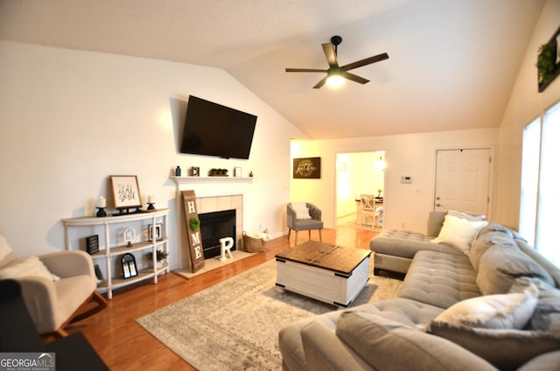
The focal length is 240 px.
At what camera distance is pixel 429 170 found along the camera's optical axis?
17.2 ft

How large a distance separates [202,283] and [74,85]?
8.92 ft

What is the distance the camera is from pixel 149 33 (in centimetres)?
254

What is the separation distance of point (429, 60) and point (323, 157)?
3568mm

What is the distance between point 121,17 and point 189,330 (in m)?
2.85

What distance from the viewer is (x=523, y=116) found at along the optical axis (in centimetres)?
288

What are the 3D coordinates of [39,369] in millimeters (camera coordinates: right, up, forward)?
(-805, -617, 816)

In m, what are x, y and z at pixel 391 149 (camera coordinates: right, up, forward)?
(2.59, 0.84, 5.65)

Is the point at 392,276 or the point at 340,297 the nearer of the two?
the point at 340,297

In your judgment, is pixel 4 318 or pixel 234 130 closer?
pixel 4 318

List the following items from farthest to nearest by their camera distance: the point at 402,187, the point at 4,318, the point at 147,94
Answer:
the point at 402,187
the point at 147,94
the point at 4,318

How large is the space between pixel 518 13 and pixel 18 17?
456cm

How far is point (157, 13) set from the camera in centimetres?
219

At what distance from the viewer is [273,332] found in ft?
7.10

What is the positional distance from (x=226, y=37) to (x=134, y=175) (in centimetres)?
206

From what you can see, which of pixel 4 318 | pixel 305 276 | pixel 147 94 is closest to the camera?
pixel 4 318

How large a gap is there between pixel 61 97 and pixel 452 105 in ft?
18.1

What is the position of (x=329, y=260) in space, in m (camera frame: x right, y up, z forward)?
(0.56, -0.85, 2.76)

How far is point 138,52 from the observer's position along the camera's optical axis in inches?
118

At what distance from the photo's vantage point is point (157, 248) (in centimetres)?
342

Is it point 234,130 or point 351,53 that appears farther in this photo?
point 234,130

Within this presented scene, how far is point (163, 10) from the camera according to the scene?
7.11 ft

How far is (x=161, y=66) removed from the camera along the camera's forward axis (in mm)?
3385
